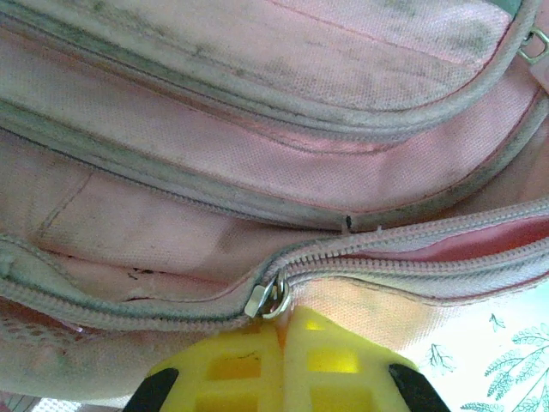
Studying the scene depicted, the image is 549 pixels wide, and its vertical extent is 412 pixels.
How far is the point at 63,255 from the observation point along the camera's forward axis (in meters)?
0.093

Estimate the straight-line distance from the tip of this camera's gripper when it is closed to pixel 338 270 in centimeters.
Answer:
2.3

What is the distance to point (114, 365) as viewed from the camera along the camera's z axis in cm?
8.8

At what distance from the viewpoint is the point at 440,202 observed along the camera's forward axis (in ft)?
0.333

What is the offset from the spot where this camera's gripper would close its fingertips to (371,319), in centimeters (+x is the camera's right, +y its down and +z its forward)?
(2.5, -0.2, 0.2)

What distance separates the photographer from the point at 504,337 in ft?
0.447

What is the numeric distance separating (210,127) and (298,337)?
58mm

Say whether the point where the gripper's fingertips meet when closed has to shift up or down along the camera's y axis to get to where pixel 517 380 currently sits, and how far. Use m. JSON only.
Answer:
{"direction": "down", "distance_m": 0.036}

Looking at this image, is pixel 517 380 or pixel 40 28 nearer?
pixel 40 28

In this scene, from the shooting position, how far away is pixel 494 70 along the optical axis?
95 mm

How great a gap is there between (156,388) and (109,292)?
0.136 feet

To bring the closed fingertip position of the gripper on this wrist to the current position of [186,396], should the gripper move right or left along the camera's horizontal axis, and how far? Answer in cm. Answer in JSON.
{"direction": "left", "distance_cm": 1.7}

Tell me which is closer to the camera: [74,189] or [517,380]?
[74,189]

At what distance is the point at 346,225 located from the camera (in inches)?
3.73

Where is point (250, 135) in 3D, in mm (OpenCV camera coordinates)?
(-7, -19, 91)

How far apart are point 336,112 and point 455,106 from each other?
36 millimetres

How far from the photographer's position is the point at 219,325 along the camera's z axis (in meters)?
0.084

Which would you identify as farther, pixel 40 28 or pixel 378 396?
pixel 40 28

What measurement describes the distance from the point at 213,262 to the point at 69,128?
0.052m

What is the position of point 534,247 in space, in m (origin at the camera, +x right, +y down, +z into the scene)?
(0.072, 0.011, 0.092)

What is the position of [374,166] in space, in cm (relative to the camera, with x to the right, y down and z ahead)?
(2.8, -1.1, 9.6)

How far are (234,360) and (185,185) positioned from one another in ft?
0.152

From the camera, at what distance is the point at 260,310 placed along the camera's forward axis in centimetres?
8.5

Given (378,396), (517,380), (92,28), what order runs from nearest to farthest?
(378,396) → (92,28) → (517,380)

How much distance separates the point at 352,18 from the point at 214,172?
2.22 inches

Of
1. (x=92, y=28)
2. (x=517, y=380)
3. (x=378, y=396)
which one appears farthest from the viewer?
(x=517, y=380)

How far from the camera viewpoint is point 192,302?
8.6 centimetres
